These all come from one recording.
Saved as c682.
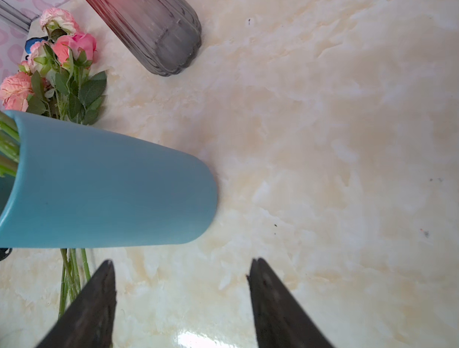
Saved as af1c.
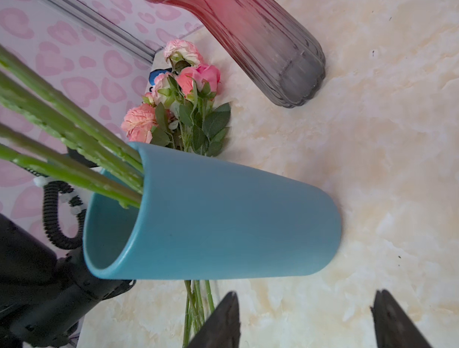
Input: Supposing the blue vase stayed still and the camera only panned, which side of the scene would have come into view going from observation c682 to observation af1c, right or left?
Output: left
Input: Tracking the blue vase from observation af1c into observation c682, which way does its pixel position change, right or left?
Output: left
